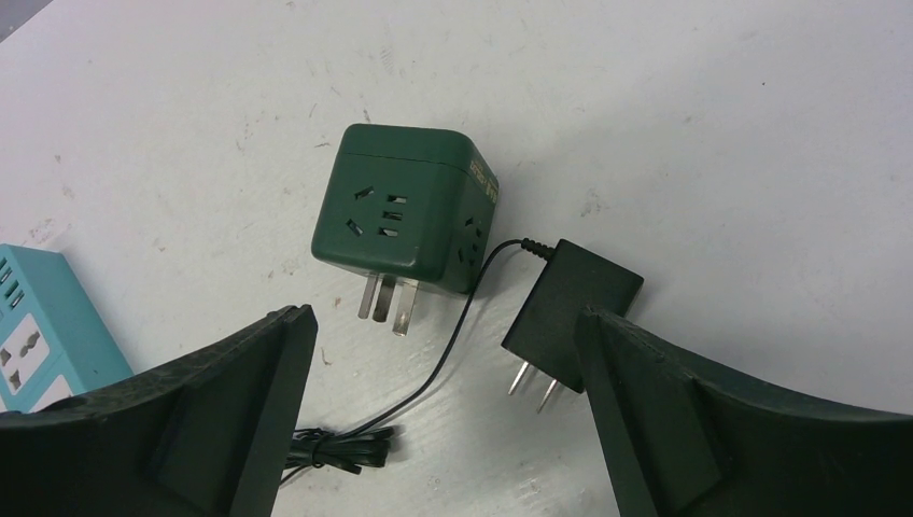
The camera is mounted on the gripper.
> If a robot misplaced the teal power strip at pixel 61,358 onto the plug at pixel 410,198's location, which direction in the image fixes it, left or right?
Left.
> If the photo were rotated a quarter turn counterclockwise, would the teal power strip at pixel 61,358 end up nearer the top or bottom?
Bottom.
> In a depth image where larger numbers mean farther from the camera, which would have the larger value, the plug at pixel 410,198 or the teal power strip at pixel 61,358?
The teal power strip.
